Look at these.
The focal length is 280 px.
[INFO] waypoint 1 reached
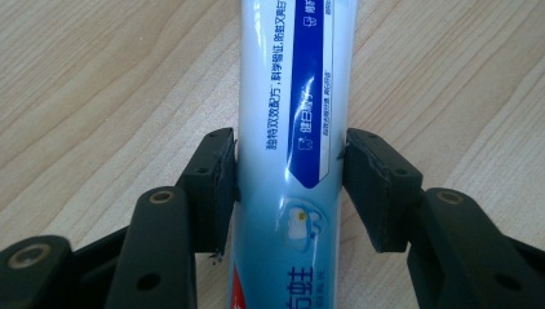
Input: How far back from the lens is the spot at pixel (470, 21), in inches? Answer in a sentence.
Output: The depth is 5.2 inches.
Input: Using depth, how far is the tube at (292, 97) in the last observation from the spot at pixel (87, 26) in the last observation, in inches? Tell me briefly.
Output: Roughly 4.3 inches in a straight line.
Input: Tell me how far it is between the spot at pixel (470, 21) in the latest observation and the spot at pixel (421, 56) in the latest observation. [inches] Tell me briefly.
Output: ~1.2 inches
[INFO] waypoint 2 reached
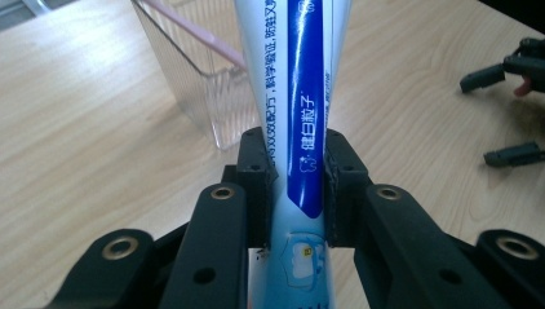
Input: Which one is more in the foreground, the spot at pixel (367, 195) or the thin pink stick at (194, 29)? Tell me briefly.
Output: the spot at pixel (367, 195)
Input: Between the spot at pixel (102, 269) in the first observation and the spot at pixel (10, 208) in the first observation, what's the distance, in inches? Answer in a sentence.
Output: They're about 3.5 inches apart.
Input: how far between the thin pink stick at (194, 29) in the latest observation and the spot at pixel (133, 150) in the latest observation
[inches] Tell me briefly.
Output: Straight line: 4.9 inches.
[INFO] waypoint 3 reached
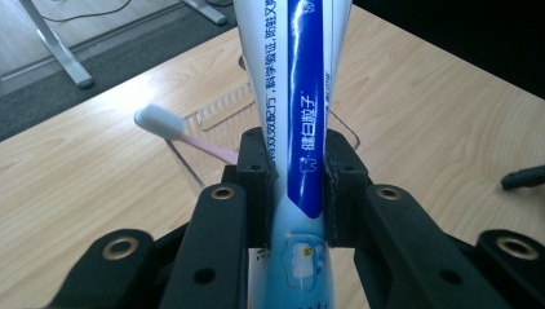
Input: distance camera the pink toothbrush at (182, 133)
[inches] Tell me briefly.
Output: Somewhere near 7.1 inches.
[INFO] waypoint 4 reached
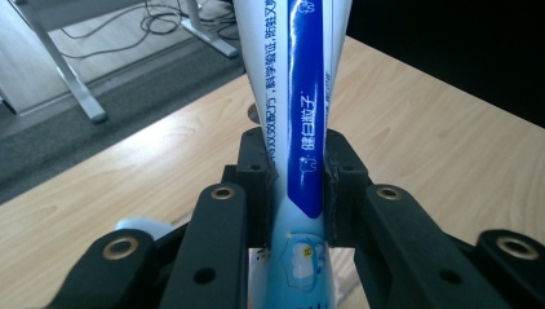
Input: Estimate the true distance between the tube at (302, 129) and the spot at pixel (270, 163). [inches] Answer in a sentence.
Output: They're about 0.6 inches apart.
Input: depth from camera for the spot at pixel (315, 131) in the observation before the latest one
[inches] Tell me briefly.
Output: About 3.4 inches from the camera.
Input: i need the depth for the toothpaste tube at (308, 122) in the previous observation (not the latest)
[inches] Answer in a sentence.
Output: The depth is 3.3 inches.
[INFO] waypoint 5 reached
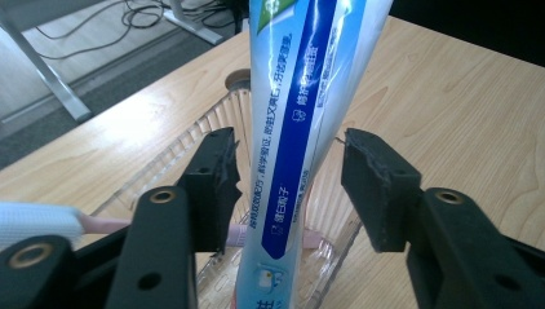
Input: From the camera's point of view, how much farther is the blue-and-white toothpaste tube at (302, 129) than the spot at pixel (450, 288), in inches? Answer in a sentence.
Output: It's 1.6 inches farther away.
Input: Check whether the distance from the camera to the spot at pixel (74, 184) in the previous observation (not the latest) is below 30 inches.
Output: yes
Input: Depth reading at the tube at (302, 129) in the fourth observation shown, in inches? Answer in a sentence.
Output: I'd say 3.3 inches.
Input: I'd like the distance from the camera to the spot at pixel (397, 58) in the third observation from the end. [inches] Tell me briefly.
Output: Roughly 16.9 inches.
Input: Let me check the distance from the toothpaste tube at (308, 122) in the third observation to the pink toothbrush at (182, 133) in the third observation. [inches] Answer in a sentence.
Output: I'd say 4.7 inches.
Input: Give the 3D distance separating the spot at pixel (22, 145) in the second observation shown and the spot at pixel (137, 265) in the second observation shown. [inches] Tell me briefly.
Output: About 11.4 inches, straight-line.
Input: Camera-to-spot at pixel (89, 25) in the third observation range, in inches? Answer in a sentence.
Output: Its depth is about 55.4 inches.
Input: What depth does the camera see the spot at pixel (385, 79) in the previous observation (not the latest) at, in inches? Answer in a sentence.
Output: I'd say 17.0 inches.
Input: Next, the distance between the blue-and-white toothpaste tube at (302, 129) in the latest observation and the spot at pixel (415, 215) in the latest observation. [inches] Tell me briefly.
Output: Close to 1.7 inches.
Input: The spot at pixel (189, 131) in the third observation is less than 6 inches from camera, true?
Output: no
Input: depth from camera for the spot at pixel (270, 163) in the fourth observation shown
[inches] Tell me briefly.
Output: Around 3.5 inches.
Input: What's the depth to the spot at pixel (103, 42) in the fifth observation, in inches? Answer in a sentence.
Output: I'd say 57.7 inches.
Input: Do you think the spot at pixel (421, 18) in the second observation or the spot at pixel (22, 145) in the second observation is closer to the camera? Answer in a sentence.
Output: The spot at pixel (22, 145) in the second observation is in front.
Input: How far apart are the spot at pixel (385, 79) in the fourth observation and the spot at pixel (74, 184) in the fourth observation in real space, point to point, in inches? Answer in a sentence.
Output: The distance is about 17.2 inches.
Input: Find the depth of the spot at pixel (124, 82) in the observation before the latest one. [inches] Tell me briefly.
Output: Estimated at 53.3 inches.
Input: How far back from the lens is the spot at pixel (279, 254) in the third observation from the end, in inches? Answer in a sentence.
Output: That's 3.2 inches.
